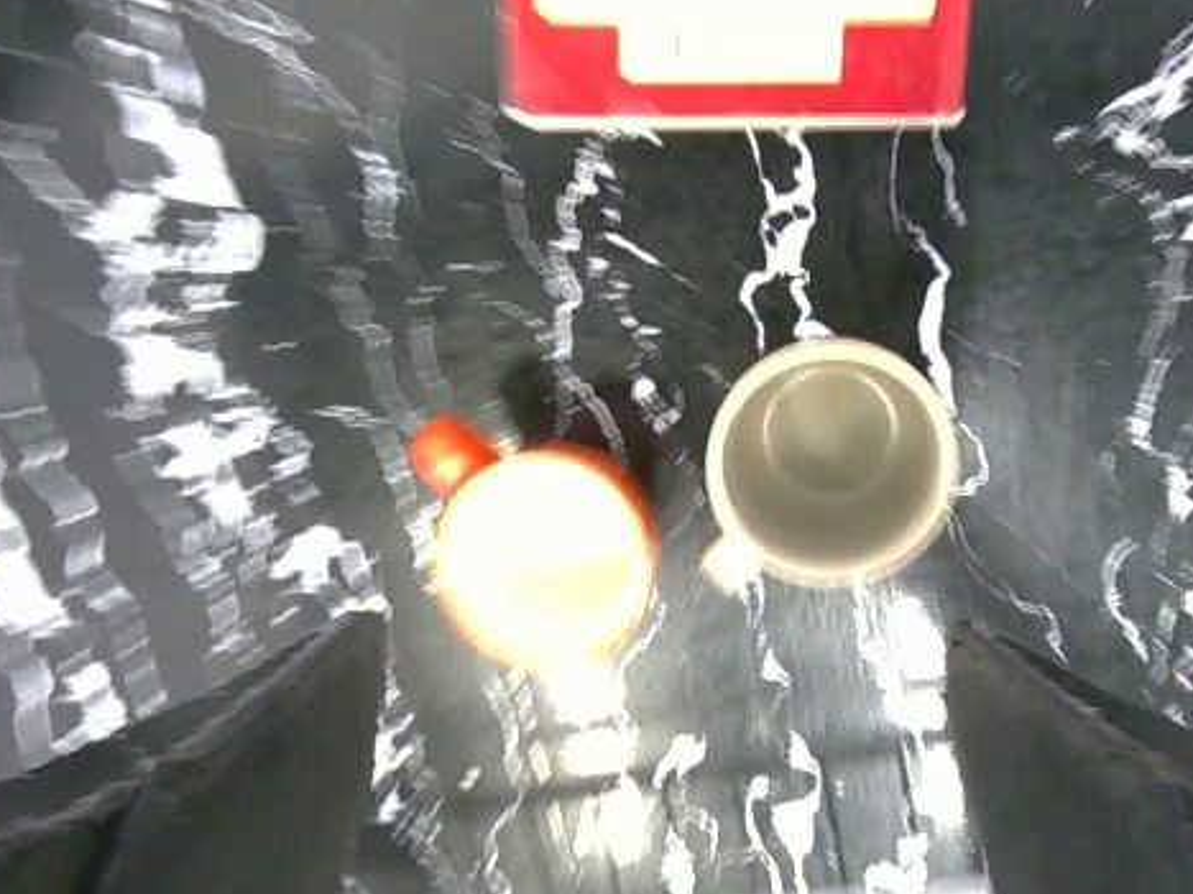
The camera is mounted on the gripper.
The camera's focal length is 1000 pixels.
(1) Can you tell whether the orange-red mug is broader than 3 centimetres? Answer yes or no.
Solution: Yes
